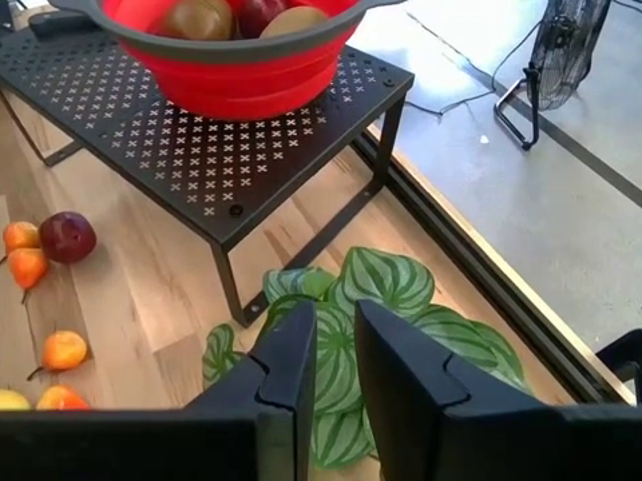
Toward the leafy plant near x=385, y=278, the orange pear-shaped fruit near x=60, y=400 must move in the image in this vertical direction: up.
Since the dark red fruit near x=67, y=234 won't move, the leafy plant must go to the left in the image to meet it.
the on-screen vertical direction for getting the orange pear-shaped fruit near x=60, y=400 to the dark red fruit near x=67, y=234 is up
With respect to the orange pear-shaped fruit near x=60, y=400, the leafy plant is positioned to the right in the frame.
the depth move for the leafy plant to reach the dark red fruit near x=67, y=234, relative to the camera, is farther
